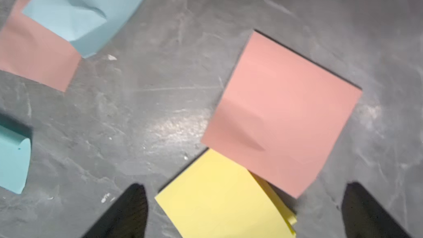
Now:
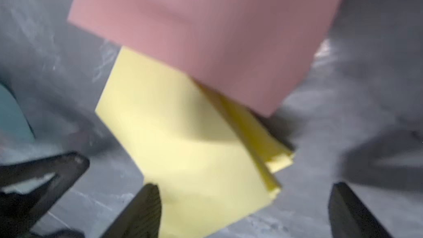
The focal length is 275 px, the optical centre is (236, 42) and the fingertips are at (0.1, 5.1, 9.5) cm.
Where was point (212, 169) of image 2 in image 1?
[253, 228]
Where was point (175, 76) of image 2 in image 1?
[245, 172]
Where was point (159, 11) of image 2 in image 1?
[249, 142]
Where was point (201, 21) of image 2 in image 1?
[270, 150]
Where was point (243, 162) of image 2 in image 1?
[278, 220]
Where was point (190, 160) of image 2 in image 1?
[236, 225]
